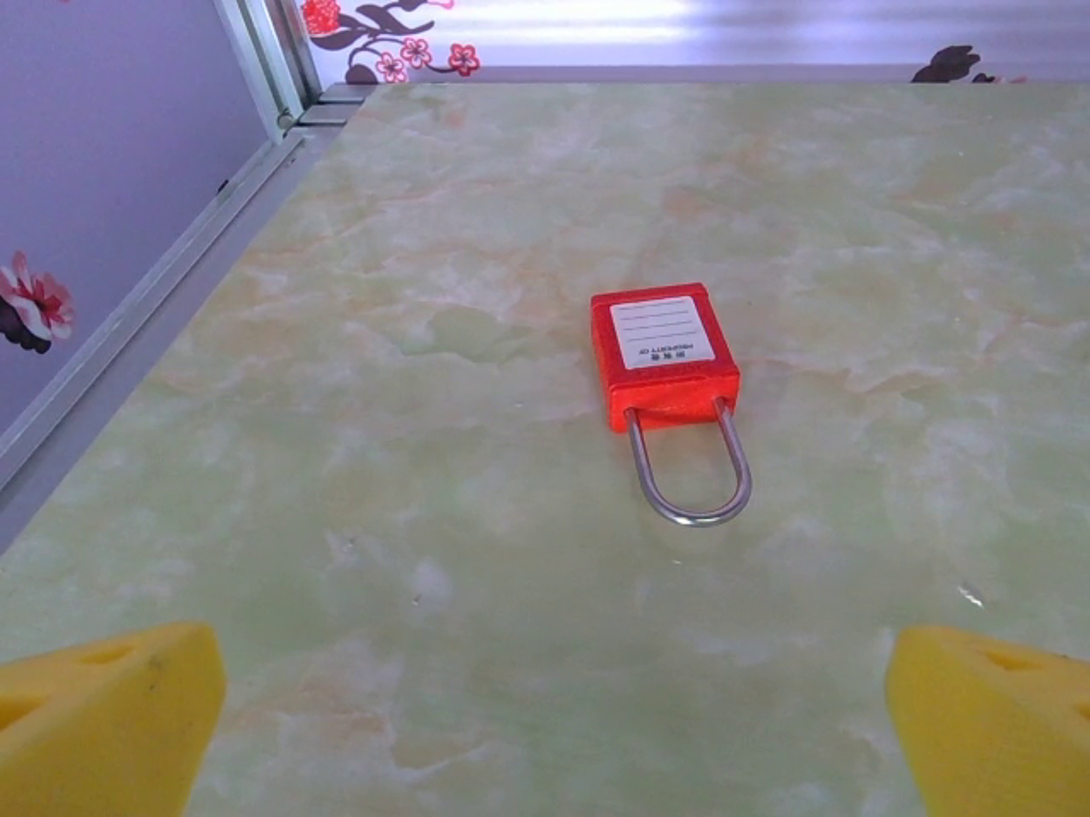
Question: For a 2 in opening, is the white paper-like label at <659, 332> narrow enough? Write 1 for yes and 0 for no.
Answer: 1

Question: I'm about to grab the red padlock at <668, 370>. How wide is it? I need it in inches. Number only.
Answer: 1.6

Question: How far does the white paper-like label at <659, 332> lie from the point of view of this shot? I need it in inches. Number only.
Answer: 8.2

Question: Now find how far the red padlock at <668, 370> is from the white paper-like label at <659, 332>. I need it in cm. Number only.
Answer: 1.6

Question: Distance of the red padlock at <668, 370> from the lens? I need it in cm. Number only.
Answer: 19.8

